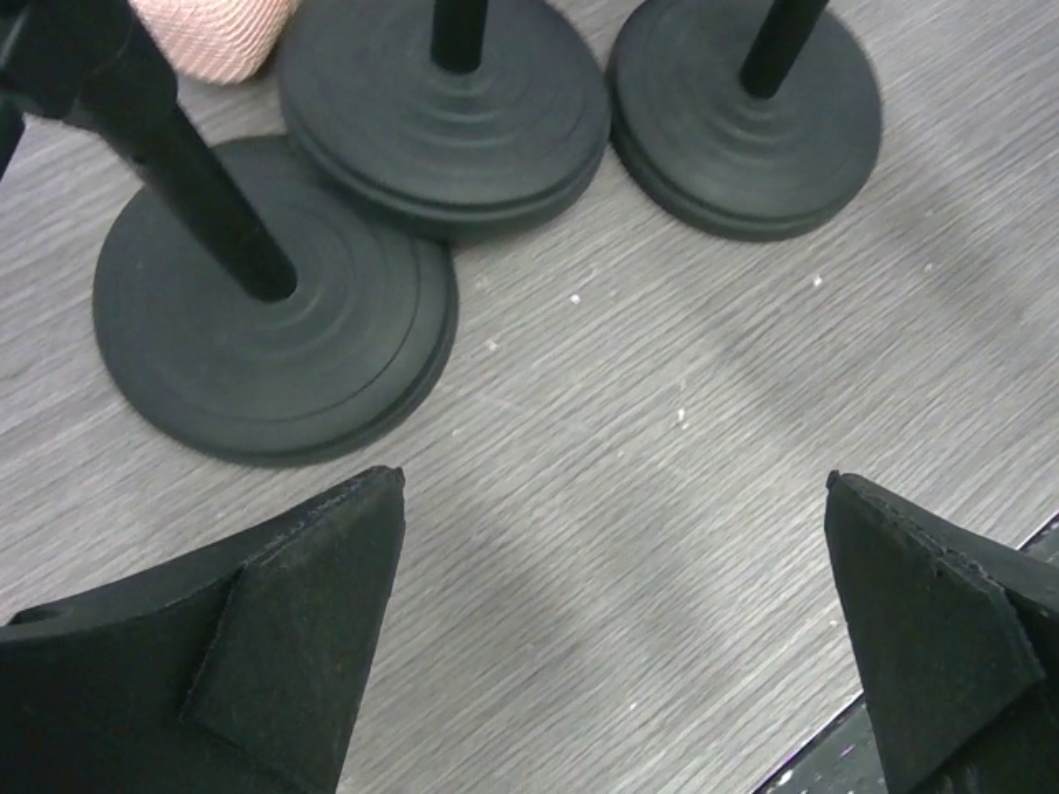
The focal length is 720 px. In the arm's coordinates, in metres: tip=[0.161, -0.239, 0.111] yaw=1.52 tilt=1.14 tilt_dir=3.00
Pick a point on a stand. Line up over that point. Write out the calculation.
Stand: pixel (740, 75)
Where the gripper would land: (563, 526)
Error right in the picture: about 0.061 m
Error up in the picture: about 0.165 m
Picture right, in the arm's axes = (cos(yaw), sin(yaw)) = (cos(1.52), sin(1.52)) = (0.051, 0.999)
Picture up, in the arm's axes = (-sin(yaw), cos(yaw)) = (-0.999, 0.051)
Move = error right * picture right + error up * picture up = 0.061 * (0.051, 0.999) + 0.165 * (-0.999, 0.051) = (-0.162, 0.069) m
Target = tip + move = (0.161, -0.239) + (-0.162, 0.069) = (-0.001, -0.170) m
Distance to move = sqrt((-0.162)^2 + 0.069^2) = 0.176 m
Lined up before moving (within 0.02 m)? 0.176 >= 0.02, so no
